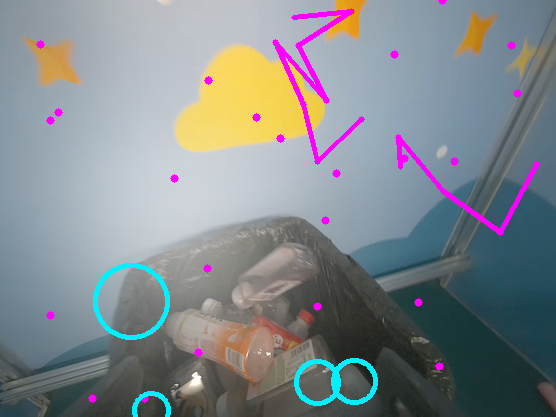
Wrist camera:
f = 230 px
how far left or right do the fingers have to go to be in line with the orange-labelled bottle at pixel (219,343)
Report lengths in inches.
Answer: left: 1.7
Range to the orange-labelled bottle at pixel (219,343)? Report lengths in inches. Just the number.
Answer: 11.5
